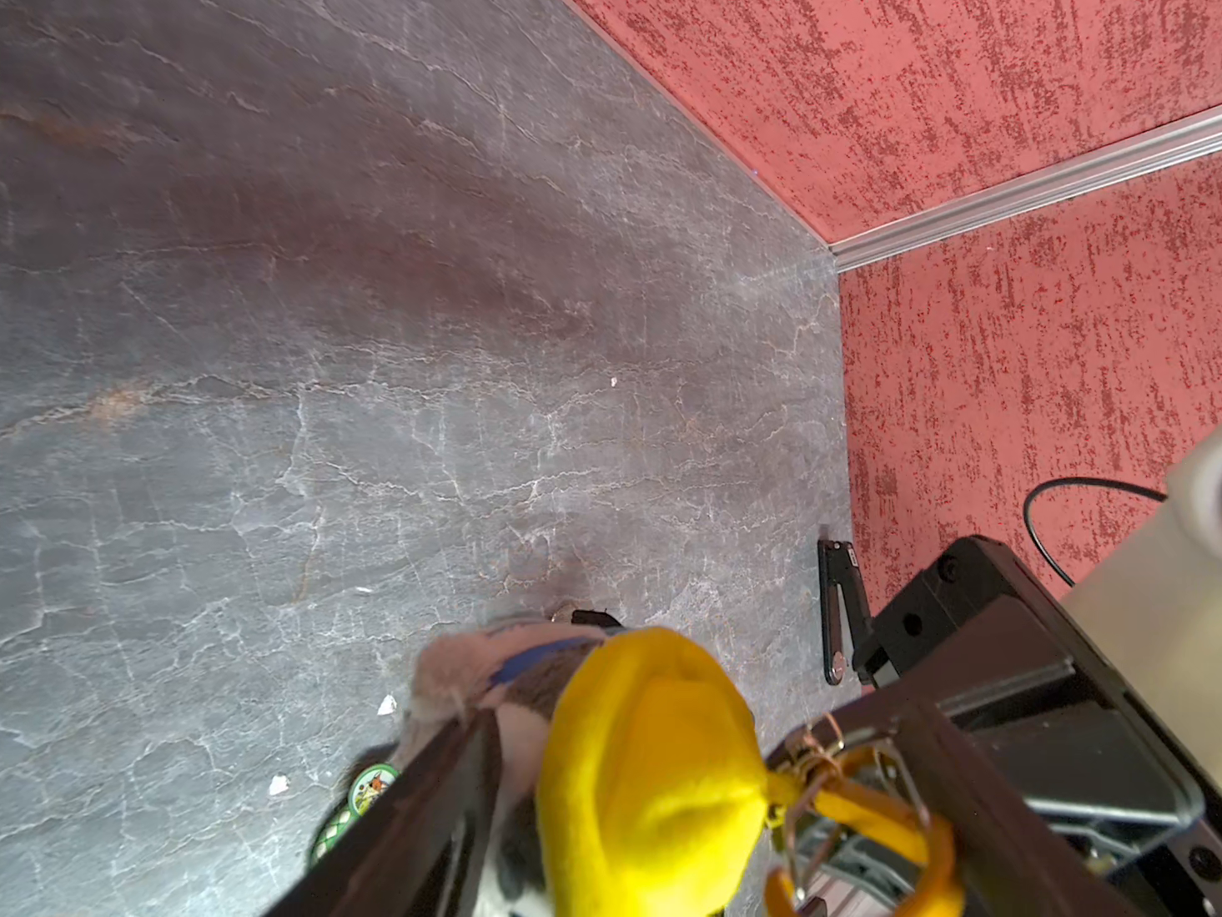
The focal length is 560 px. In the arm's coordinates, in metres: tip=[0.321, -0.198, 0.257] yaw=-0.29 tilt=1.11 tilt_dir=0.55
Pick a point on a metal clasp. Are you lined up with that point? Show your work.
Metal clasp: pixel (811, 753)
Spot straight below the gripper: (677, 727)
Gap right in the image ≈ 0.021 m
Gap up in the image ≈ -0.006 m
Image right, in the arm's axes = (cos(yaw), sin(yaw)) = (cos(-0.29), sin(-0.29)) = (0.958, -0.286)
Image up, in the arm's axes = (-sin(yaw), cos(yaw)) = (0.286, 0.958)
Move = gap right · image right + gap up · image up = 0.021 · (0.958, -0.286) + (-0.006) · (0.286, 0.958) = (0.018, -0.012) m
Target = tip + move = (0.321, -0.198) + (0.018, -0.012) = (0.339, -0.210) m
Distance to move = √(0.018² + (-0.012)²) = 0.022 m
Lined up (within 0.02 m)? 0.022 ≥ 0.02, so no
